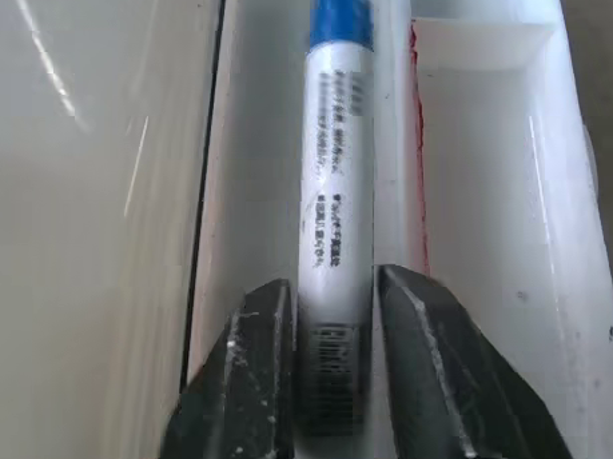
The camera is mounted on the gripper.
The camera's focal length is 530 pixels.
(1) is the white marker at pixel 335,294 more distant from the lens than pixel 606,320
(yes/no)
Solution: No.
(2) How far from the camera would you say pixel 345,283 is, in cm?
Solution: Approximately 9.5 centimeters.
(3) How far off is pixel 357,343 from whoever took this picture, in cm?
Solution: Somewhere near 9.3 centimeters.
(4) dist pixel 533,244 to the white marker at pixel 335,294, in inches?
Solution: Just about 2.5 inches.
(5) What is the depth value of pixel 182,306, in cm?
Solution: Looks like 10.1 centimeters.
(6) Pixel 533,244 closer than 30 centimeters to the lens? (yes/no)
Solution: Yes.
